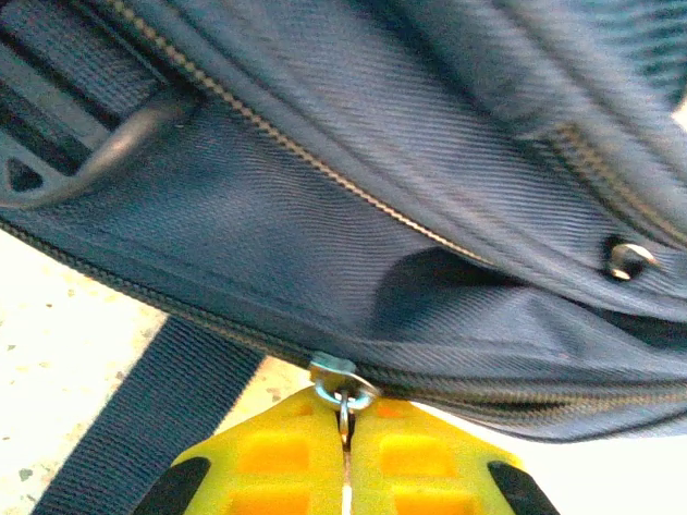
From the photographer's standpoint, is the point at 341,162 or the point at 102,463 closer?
the point at 341,162

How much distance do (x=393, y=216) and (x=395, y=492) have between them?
49mm

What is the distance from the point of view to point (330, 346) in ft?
0.286

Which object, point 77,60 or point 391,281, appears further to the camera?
point 391,281

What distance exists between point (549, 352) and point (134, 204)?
92 millimetres

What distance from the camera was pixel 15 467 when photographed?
95 millimetres

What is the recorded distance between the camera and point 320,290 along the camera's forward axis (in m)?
0.089

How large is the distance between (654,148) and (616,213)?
16 mm

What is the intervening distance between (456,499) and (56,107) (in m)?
0.088

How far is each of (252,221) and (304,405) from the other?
0.125 ft

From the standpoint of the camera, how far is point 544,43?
6.3cm

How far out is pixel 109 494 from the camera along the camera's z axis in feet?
0.324

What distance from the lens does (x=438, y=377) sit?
8.8 centimetres

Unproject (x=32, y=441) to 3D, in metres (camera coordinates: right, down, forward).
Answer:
(-0.071, 0.042, 0.095)

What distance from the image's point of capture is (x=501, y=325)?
9.0cm

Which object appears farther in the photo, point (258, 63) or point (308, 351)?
point (308, 351)

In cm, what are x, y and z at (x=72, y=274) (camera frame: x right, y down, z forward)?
(-6.3, 0.4, 9.8)

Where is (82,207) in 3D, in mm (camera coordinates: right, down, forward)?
(-51, -10, 82)

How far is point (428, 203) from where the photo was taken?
0.079 metres

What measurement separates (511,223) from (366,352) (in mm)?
38

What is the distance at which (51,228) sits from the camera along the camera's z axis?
8.2 cm
